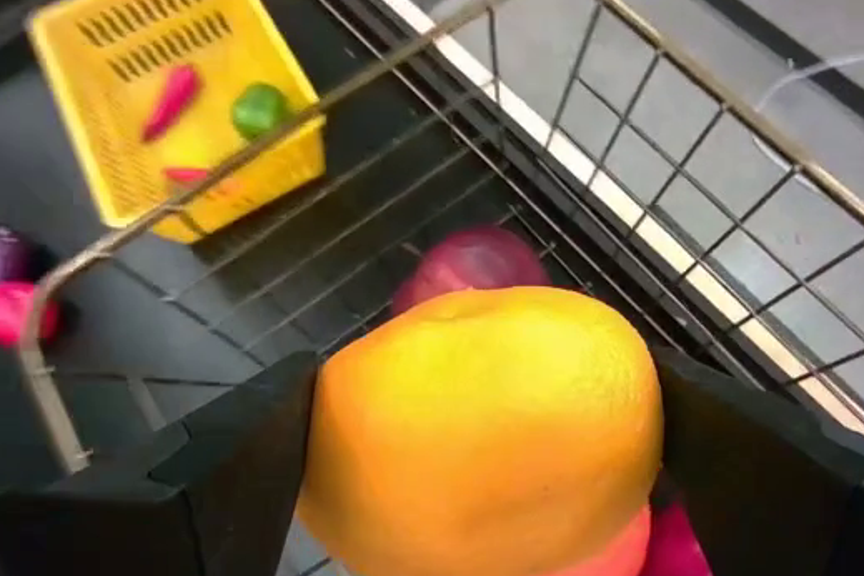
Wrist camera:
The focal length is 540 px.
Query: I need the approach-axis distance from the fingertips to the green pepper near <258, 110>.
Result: 21.2 cm
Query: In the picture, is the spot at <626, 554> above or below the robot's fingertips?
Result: below
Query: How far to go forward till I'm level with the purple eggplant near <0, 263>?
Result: 17.5 cm
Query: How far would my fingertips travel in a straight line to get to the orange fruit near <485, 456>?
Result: 3.2 cm
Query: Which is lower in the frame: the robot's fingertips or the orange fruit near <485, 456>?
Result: the orange fruit near <485, 456>
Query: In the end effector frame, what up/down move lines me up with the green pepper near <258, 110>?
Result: 4.4 cm up
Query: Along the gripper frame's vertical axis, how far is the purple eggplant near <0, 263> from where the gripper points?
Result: 3.1 cm down
